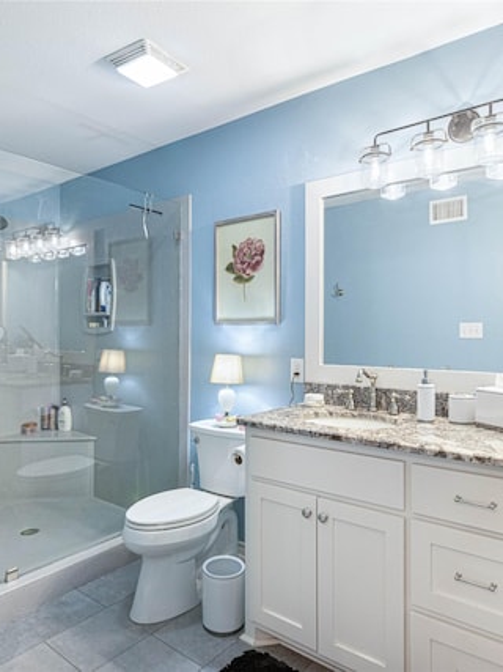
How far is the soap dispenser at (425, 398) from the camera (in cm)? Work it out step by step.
Endpoints: (426, 369), (425, 422)
Real size ~ 21.2 cm
Size in the image = sqrt((426 - 425)**2 + (422 - 369)**2) = 53 px
Focal length ~ 460 px
Distance from the camera = focal length * real size / size in the image = 460 * 21.2 / 53 = 184.0 cm
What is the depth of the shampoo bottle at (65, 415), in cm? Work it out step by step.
Endpoints: (64, 397), (64, 432)
Real size ~ 21.3 cm
Size in the image = 432 - 397 = 35 px
Distance from the camera = focal length * real size / size in the image = 460 * 21.3 / 35 = 279.9 cm
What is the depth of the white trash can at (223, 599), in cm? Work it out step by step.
Endpoints: (223, 554), (223, 635)
Real size ~ 33.3 cm
Size in the image = 635 - 554 = 81 px
Distance from the camera = focal length * real size / size in the image = 460 * 33.3 / 81 = 189.1 cm
